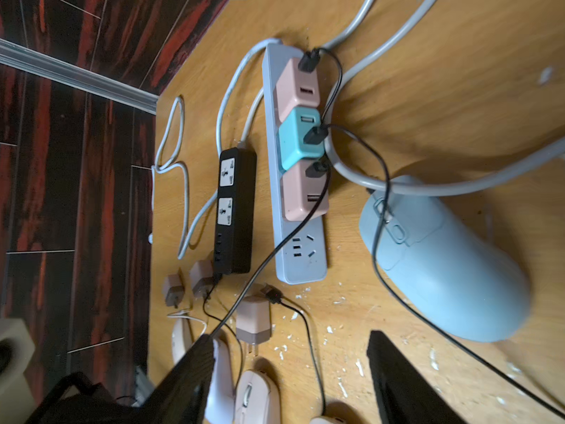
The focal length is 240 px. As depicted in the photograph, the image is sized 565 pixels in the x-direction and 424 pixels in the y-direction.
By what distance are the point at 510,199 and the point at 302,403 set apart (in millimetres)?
249

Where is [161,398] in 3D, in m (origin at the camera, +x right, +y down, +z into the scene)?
(-0.035, 0.050, 0.069)

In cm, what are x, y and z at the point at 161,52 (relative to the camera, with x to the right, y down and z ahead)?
(-29.3, -36.1, 57.5)

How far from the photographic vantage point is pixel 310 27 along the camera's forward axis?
266 millimetres

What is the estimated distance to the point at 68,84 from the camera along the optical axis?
626 millimetres

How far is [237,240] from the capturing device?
0.31 metres

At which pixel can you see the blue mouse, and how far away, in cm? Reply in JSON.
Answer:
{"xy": [447, 264], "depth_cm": 13.7}

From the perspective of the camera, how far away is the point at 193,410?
8.4 centimetres

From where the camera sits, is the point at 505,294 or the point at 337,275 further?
the point at 337,275

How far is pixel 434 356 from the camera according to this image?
0.17 metres

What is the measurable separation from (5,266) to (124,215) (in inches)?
9.63

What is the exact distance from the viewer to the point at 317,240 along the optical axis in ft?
0.74

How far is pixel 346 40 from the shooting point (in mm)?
231

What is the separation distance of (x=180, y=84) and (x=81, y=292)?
546 millimetres

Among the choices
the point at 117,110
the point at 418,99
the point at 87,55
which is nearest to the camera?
the point at 418,99

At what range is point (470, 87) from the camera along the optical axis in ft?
0.52

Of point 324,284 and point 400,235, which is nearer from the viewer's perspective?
point 400,235

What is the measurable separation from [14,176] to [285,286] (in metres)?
0.69
